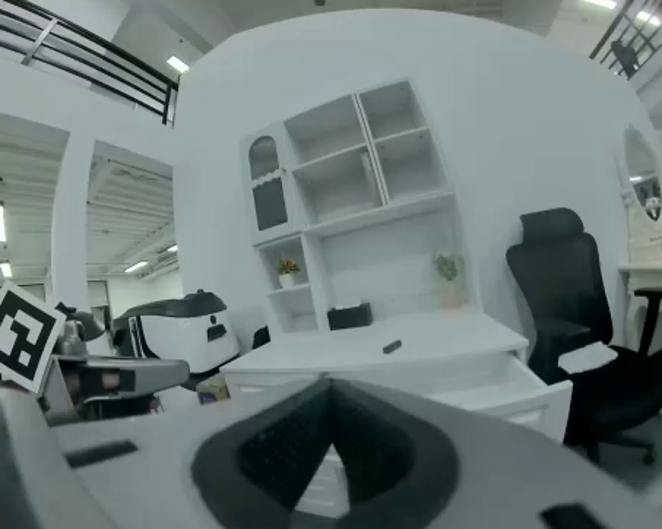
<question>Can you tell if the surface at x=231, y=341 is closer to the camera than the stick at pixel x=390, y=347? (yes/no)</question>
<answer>no</answer>
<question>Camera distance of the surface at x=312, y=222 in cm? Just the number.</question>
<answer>115</answer>
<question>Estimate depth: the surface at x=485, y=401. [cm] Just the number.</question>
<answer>42</answer>
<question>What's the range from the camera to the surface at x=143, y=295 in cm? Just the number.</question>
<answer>504</answer>
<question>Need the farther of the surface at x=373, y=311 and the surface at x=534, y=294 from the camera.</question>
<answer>surface at x=373, y=311</answer>
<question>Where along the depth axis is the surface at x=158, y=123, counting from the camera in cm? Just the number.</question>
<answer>163</answer>
